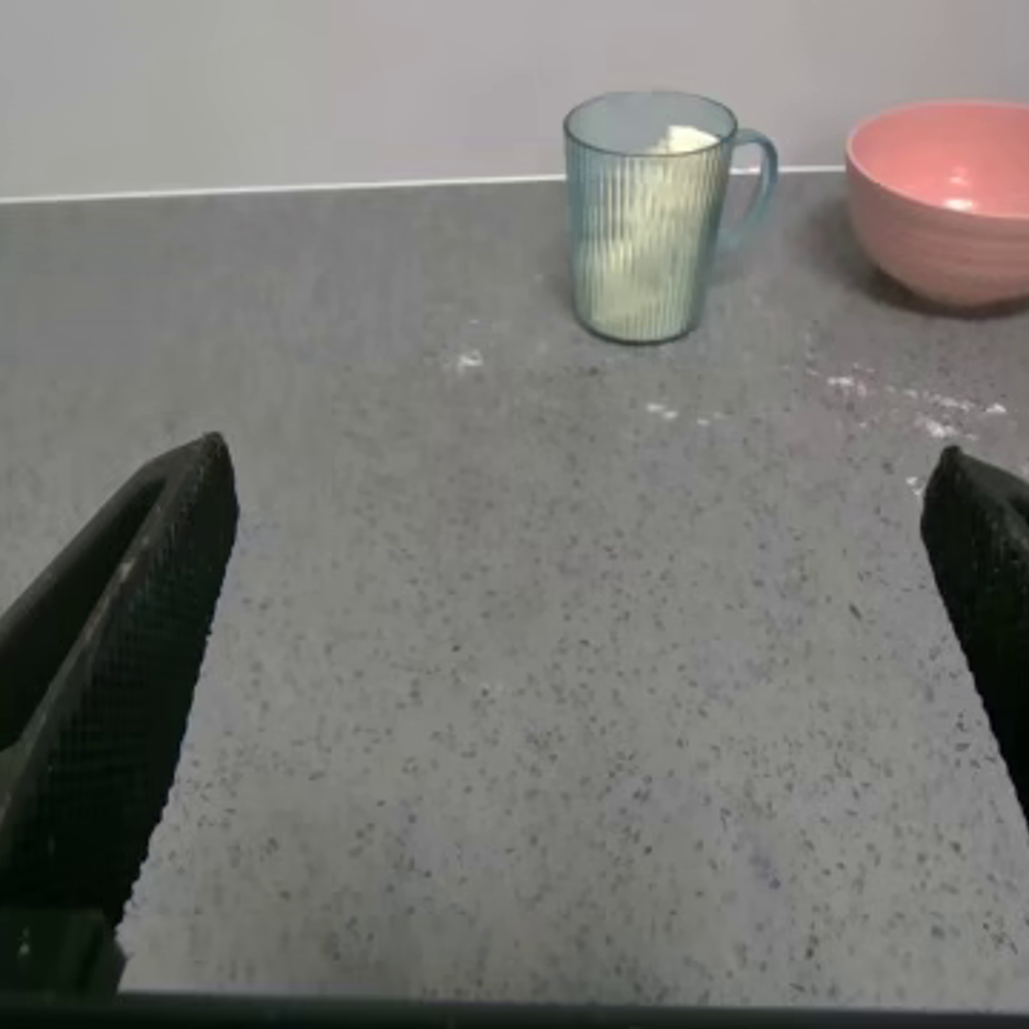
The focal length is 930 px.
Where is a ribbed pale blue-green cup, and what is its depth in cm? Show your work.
Pixel: (664, 247)
Endpoints: (670, 92), (670, 338)
Span in pixels = 338 - 92 = 246 px
Real span ≈ 12.5 cm
Distance = focal length · real span / span in pixels = 930 · 12.5 / 246 = 47.3 cm
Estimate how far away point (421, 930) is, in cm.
28.0
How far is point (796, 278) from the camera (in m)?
0.540
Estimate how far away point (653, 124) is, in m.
0.476
